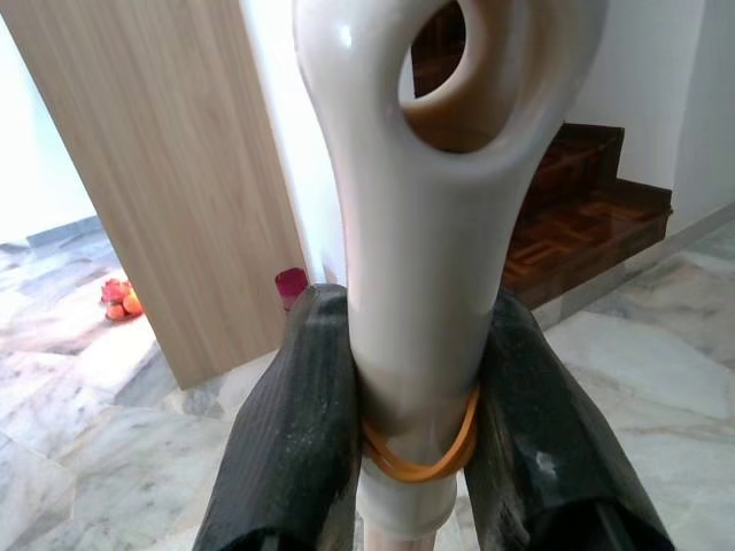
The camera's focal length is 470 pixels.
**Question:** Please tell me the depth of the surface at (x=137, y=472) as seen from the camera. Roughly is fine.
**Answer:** ~110 cm

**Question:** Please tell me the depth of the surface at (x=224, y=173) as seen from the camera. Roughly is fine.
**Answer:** ~116 cm

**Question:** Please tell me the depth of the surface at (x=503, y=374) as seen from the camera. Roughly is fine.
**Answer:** ~6 cm

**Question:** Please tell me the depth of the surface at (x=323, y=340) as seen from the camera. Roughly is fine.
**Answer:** ~7 cm

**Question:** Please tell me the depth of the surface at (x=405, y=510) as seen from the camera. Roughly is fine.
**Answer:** ~9 cm

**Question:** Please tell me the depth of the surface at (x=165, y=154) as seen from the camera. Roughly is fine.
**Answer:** ~108 cm

